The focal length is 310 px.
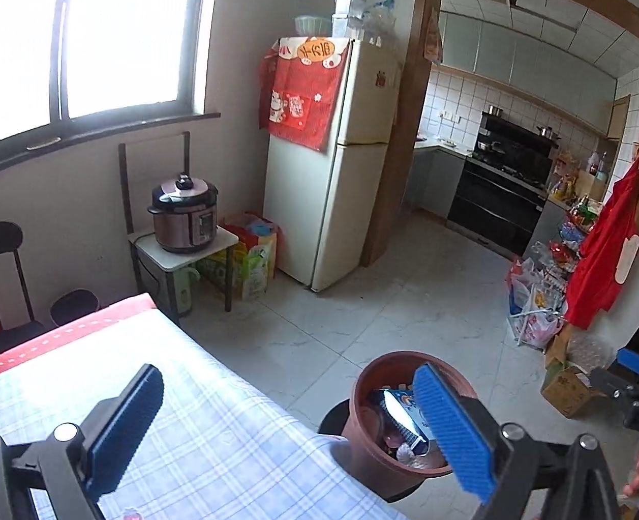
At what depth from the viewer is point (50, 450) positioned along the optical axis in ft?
0.147

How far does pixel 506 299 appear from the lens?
7.157 ft

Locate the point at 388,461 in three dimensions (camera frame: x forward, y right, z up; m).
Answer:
(0.384, 0.109, -0.291)

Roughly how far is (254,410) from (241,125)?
155.4 cm

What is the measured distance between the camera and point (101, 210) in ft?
3.662

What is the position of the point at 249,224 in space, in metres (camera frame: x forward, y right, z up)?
(1.755, -0.395, 0.205)

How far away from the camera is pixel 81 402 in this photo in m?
0.323

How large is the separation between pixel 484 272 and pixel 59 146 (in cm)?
297.3

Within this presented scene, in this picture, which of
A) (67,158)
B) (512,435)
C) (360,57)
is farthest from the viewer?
(360,57)

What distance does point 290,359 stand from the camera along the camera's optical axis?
1386mm

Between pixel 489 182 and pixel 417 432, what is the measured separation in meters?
2.914

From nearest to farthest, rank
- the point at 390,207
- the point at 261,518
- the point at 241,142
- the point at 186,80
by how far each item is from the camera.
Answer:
the point at 261,518, the point at 186,80, the point at 241,142, the point at 390,207

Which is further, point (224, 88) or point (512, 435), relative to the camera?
point (224, 88)

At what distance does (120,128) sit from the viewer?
3.343ft

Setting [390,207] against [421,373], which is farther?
[390,207]

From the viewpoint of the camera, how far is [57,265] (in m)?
1.004

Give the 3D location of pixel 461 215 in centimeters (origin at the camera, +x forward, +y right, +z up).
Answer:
(300.4, 148.4, 47.0)

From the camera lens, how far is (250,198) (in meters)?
1.878

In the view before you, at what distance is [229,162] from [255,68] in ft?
1.804

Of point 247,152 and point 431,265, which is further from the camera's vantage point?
point 431,265

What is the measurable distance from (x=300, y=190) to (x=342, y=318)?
0.722 metres

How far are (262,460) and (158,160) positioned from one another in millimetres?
1353

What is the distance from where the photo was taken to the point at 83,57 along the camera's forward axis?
2.677 ft
